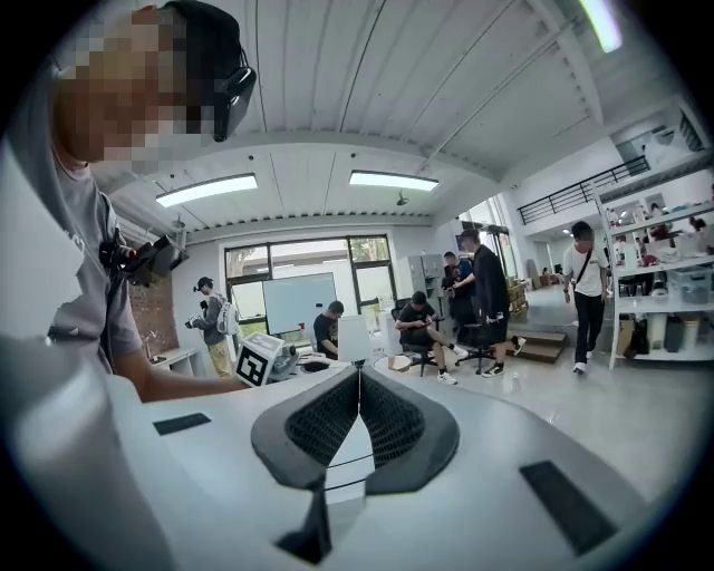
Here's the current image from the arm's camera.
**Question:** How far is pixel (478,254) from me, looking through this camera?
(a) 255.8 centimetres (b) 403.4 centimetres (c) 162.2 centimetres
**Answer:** c

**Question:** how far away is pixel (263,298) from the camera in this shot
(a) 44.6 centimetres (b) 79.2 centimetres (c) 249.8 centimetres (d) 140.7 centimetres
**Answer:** c

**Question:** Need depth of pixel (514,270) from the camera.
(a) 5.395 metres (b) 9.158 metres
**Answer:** a

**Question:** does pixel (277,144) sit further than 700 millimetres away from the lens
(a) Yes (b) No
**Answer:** a

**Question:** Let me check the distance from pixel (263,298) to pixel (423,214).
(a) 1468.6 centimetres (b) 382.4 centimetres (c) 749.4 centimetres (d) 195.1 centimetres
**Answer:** b

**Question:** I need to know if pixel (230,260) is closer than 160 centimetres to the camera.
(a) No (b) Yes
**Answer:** a

